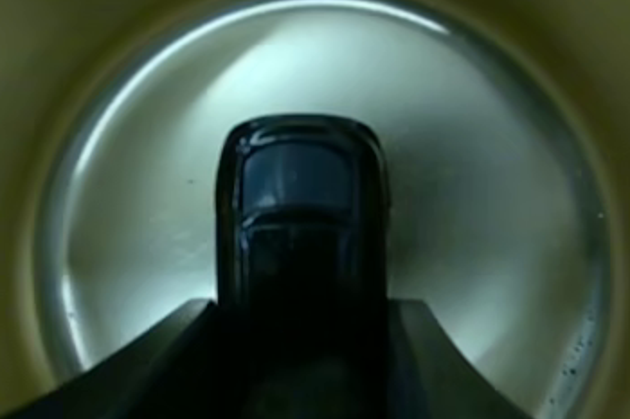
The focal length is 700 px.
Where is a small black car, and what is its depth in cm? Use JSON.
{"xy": [301, 184], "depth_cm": 10.9}
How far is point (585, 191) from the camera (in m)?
0.145
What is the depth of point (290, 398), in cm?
11.2
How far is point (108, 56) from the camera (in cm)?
14.5
